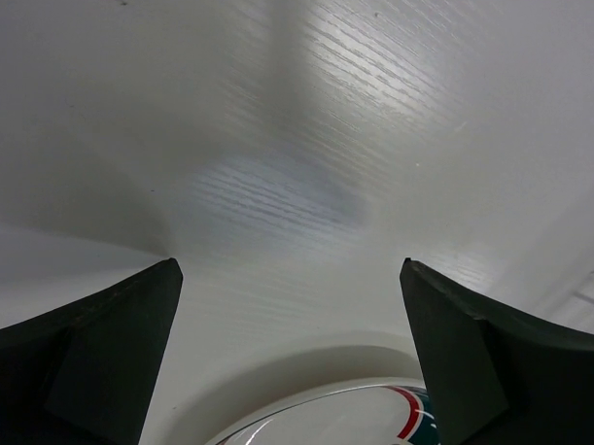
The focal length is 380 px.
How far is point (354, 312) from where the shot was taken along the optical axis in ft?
0.677

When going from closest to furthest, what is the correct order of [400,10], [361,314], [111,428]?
1. [111,428]
2. [400,10]
3. [361,314]

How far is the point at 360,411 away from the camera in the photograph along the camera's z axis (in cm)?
26.9

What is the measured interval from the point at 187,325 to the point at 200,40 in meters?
0.125

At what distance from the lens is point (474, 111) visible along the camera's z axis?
0.471 feet

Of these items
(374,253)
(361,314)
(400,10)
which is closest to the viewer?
(400,10)

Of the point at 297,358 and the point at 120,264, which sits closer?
the point at 120,264

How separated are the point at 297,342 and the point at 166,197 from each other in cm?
11.3

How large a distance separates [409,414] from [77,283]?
25.3 centimetres

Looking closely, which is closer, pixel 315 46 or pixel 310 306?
pixel 315 46

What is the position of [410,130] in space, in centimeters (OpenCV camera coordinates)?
(4.3, -3.5, 14.3)

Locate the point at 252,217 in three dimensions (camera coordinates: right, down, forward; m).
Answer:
(-0.018, -0.002, 0.153)

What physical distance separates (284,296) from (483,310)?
110 millimetres

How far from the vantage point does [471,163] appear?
0.159 m

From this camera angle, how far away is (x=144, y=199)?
5.39 inches

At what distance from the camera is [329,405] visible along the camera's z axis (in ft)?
0.827

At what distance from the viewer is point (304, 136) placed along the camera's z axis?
0.449 feet

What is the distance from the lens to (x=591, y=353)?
50 millimetres

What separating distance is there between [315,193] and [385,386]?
16.0 cm

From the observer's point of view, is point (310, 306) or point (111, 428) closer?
point (111, 428)

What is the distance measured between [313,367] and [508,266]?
12.8 centimetres

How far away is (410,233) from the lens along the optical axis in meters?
0.178

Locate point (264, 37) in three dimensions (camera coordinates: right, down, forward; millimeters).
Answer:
(-10, -56, 114)
